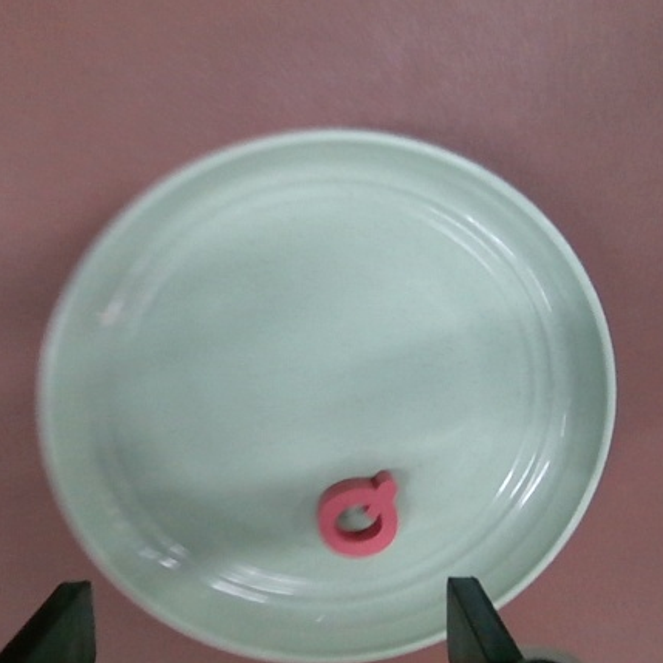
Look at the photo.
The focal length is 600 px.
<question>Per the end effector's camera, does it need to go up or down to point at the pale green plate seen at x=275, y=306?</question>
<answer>Up</answer>
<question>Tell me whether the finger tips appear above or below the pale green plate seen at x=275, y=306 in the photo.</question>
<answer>Below</answer>
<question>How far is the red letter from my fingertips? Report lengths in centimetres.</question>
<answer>About 8.0 cm</answer>
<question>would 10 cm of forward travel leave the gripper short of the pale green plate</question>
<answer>No</answer>
